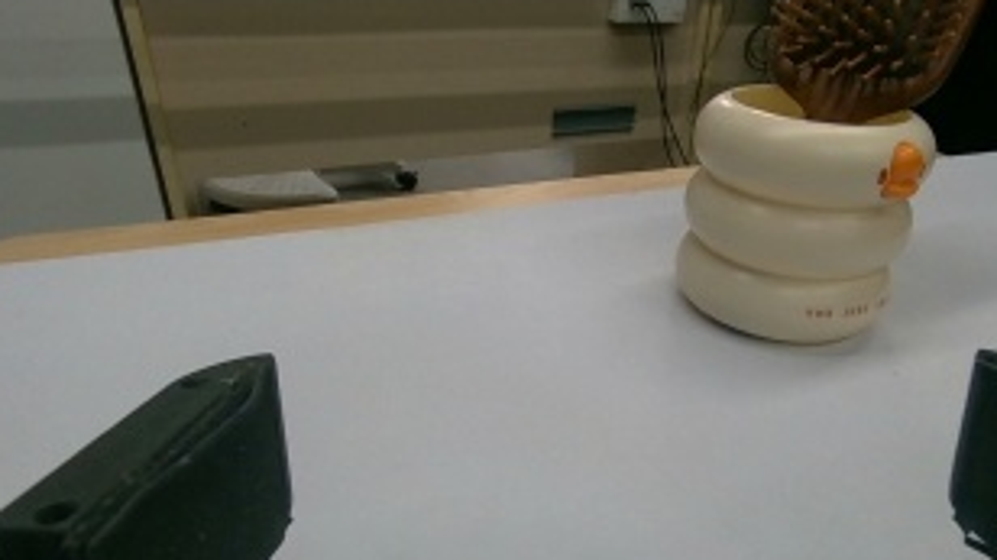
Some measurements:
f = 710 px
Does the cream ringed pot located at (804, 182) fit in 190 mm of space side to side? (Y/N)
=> Y.
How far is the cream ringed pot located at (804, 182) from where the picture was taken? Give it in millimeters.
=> ~282 mm.
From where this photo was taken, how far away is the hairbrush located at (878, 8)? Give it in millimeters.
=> ~290 mm.
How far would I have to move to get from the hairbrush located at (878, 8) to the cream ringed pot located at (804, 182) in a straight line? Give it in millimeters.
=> ~83 mm.
